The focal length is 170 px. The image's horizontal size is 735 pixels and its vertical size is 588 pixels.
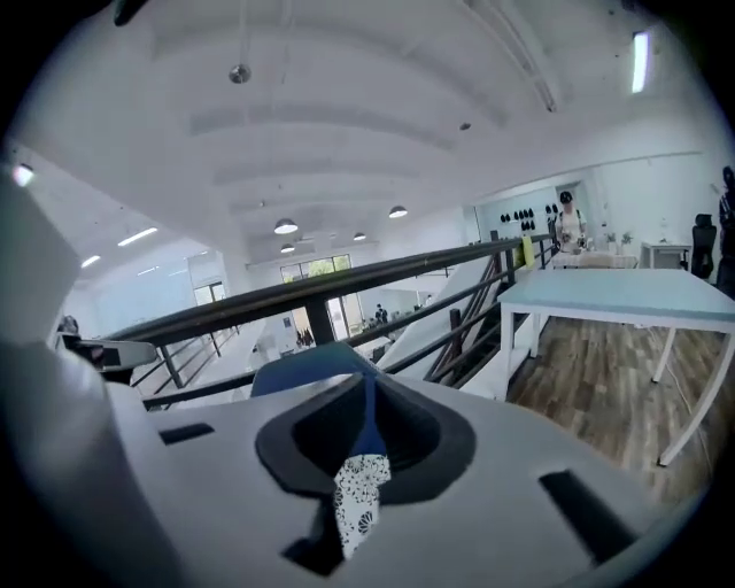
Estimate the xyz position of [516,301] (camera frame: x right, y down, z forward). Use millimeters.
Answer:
(726, 47, 708)

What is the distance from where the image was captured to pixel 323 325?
52.3cm

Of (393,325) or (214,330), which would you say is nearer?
(214,330)

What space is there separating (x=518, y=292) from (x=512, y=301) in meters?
0.145

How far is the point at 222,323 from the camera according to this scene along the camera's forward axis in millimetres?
395

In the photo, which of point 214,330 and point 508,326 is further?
point 508,326

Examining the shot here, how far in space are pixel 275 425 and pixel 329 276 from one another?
20.15 inches

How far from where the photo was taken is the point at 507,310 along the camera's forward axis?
743 mm

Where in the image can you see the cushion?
[360,489]

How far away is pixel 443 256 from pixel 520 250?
1170 mm

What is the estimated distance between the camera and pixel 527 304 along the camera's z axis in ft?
2.116

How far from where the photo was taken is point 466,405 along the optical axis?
2.42 inches

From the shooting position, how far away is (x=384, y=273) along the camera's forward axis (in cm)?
62.1

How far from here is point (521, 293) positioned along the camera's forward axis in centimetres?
76.5

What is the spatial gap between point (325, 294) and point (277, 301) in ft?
0.473

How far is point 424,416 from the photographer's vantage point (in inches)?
2.45

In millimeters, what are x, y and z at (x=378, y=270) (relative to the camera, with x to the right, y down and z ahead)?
(33, -77, 613)
